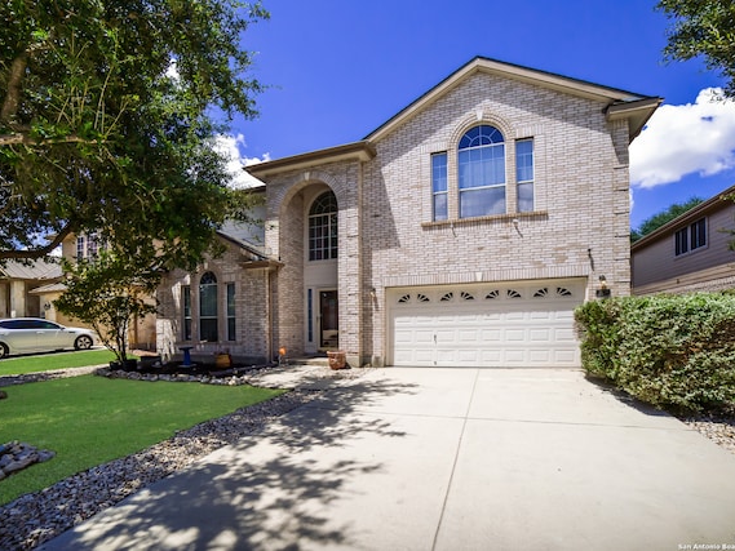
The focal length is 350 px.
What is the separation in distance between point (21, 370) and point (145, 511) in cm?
1168

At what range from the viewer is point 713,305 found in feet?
15.7

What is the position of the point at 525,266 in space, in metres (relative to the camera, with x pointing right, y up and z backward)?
(4.17, 0.24, -9.08)

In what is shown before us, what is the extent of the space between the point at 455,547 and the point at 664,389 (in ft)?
14.8

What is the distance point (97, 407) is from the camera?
6.71 m

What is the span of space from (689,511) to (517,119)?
30.0 feet

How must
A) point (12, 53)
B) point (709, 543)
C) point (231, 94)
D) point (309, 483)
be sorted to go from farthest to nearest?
point (231, 94), point (12, 53), point (309, 483), point (709, 543)

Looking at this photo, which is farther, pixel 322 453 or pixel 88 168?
pixel 88 168

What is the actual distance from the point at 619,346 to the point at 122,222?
28.9 ft

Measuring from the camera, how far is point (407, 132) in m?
10.5

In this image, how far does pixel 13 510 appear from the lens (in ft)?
10.5

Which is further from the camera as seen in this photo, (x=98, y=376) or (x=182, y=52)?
(x=98, y=376)

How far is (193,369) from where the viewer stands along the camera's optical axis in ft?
35.3

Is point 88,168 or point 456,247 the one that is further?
point 456,247

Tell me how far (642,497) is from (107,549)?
14.4 feet

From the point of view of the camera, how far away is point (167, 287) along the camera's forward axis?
42.8ft

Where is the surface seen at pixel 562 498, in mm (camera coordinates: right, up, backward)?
(1736, -1981, -3046)

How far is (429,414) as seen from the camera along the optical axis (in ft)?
18.2

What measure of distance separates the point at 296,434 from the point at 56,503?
2.48 m

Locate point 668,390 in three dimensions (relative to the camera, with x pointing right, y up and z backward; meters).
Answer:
(4.42, -1.68, -4.99)

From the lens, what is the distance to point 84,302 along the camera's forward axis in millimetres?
9937

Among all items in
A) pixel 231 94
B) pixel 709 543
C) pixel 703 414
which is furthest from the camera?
pixel 231 94

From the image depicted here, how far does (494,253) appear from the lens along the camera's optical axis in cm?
937
